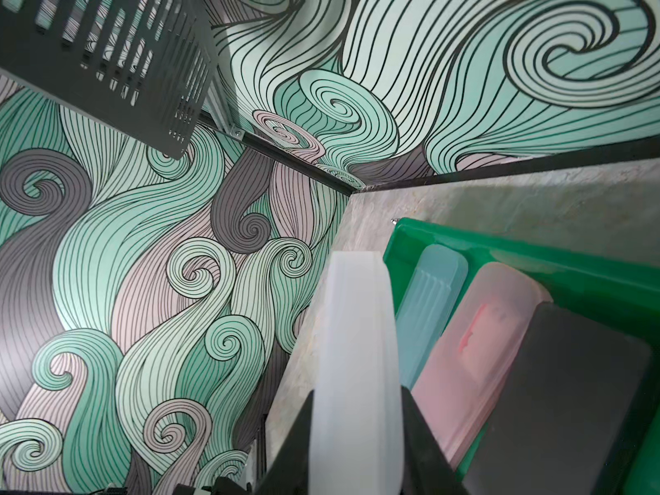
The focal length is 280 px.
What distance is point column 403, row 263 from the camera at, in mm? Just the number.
379
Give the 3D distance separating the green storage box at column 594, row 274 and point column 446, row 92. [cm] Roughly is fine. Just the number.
22
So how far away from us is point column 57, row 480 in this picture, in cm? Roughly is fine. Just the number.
78
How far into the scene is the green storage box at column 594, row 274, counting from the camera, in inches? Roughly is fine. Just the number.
6
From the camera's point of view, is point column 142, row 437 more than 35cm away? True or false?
true
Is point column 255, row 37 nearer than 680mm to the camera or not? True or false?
true
